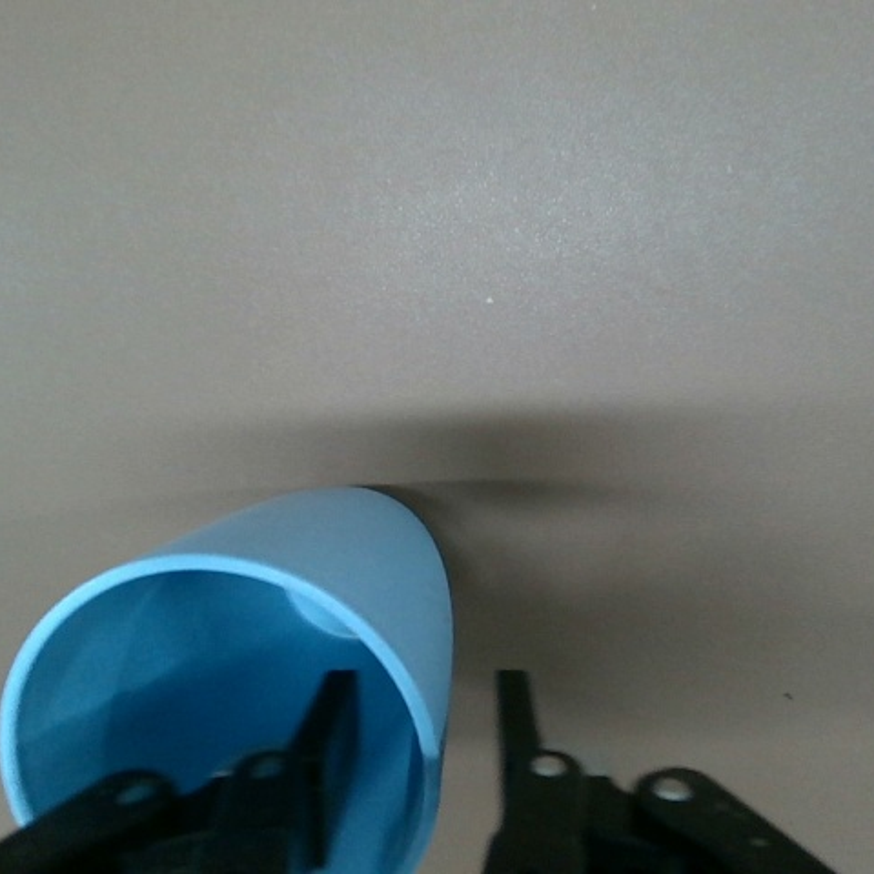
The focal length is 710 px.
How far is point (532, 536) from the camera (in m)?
0.22
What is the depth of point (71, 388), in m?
0.22
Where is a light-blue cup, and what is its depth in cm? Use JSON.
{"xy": [181, 663], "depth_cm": 17.6}
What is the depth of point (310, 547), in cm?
14.3
